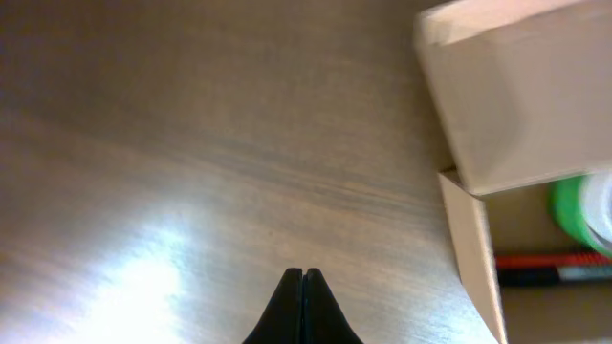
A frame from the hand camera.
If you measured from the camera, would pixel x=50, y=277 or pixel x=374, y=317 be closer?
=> pixel x=374, y=317
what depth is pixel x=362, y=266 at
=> 35.7 cm
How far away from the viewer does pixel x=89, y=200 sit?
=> 40.3 cm
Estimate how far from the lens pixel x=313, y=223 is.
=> 35.7 cm
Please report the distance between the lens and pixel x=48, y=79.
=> 38.0 cm
